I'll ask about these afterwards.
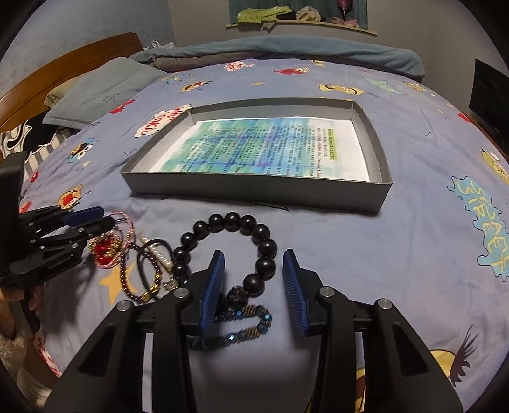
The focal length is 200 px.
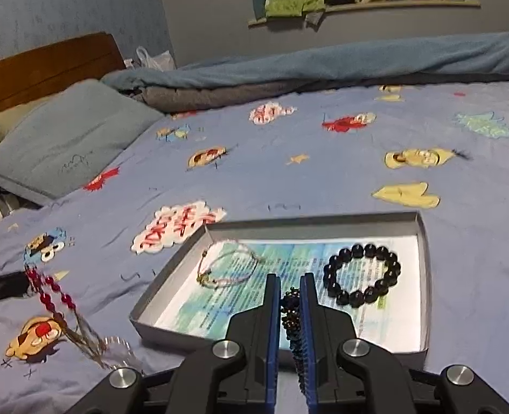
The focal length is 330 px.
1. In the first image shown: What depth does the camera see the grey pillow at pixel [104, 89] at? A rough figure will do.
60 cm
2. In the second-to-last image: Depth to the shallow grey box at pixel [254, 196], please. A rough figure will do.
17 cm
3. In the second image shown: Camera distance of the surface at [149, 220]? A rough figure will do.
59 cm
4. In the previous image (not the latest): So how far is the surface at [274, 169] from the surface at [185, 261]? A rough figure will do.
13 cm
